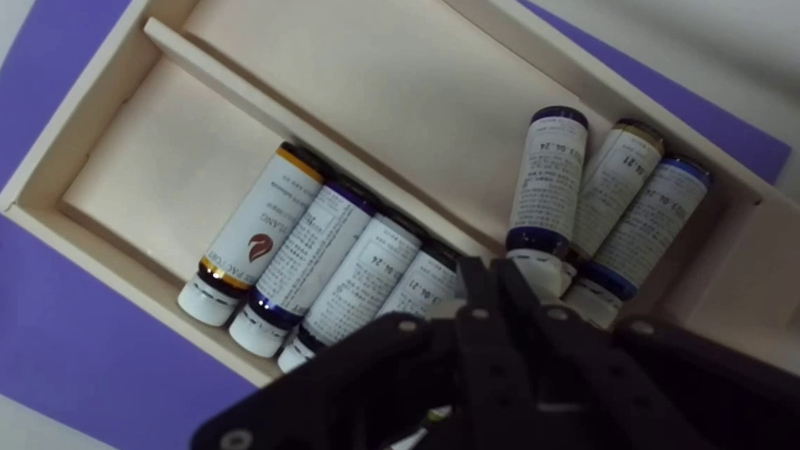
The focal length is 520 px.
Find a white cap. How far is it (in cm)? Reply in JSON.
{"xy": [207, 305], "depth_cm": 20.4}
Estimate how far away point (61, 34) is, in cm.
22.2
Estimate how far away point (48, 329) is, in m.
0.23
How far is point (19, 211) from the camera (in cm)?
19.5
